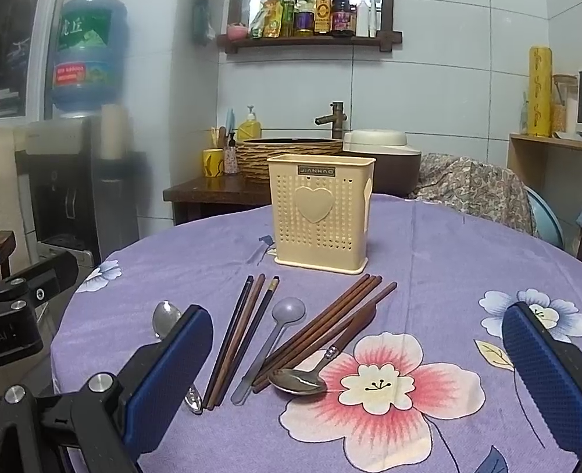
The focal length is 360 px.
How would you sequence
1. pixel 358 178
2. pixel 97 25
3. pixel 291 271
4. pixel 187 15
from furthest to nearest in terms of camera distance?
pixel 187 15 > pixel 97 25 > pixel 291 271 > pixel 358 178

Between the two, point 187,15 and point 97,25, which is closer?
point 97,25

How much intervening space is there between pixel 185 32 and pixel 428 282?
118.1 centimetres

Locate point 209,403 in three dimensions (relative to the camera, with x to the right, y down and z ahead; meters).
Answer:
(-0.069, 0.132, 0.259)

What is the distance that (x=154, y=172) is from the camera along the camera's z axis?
47.13 inches

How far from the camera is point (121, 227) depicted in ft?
3.838

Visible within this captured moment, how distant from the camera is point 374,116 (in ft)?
4.496

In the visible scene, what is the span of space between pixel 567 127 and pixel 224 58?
55.82 inches

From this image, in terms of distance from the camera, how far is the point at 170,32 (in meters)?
1.037

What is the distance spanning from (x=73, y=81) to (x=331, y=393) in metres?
1.156

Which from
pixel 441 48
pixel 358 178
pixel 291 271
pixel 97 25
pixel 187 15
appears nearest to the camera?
pixel 358 178

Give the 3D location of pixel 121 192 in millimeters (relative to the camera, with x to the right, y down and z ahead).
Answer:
(-562, -130, 1077)

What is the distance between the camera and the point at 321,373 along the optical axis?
29.6 centimetres

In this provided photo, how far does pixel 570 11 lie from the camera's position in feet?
2.823

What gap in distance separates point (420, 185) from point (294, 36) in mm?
781

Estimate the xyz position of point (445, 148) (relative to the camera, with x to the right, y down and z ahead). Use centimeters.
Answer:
(63.4, -36.4, 134.7)

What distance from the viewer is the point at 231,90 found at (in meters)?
1.455

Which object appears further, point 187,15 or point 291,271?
point 187,15

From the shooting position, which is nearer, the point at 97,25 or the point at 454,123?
the point at 97,25

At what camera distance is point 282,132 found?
146.5 cm

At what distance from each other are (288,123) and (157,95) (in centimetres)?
57.1

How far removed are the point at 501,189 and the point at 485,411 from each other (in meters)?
0.886

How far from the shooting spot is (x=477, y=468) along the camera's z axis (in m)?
0.176
